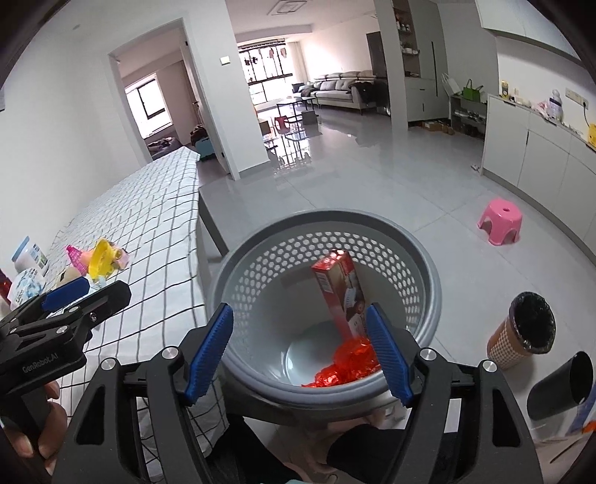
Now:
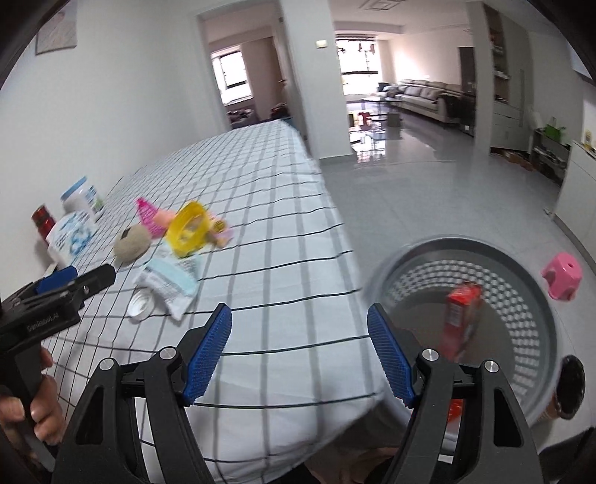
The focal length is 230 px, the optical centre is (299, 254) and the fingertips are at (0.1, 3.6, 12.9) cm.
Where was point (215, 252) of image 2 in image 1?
[118, 275]
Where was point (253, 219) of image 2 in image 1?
[143, 243]
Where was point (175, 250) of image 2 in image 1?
[93, 279]
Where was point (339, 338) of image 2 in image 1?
[179, 310]
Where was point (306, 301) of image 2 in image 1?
[164, 291]
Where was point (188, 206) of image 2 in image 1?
[99, 243]
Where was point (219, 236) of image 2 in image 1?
[119, 261]
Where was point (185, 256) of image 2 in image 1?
[99, 282]
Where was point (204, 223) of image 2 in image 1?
[109, 254]
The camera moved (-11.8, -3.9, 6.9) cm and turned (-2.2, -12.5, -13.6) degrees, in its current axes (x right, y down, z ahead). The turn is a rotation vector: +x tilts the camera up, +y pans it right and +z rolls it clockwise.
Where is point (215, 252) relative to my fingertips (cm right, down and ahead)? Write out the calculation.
Same point in image 1: (118, 275)
Lens distortion: too large to triangulate
Estimated depth ≈ 27.9 cm
Right of the camera ≈ -10.7 cm
Down from the camera ≈ -0.2 cm
Offset = (right, down, depth) - fingertips = (-10.7, -0.2, 27.9) - (0.1, 3.6, 12.9) = (-10.8, -3.8, 15.0) cm
Is that point where the fingertips would close? no
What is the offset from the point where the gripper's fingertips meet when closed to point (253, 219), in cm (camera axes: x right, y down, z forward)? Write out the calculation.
Same point in image 1: (143, 243)
Lens distortion: too large to triangulate
Estimated depth ≈ 31.9 cm
Right of the camera ≈ -6.5 cm
Down from the camera ≈ -5.0 cm
Offset = (right, down, depth) - fingertips = (-6.5, -5.0, 31.9) - (0.1, 3.6, 12.9) = (-6.6, -8.6, 19.0) cm
Is that point where the fingertips would close? no
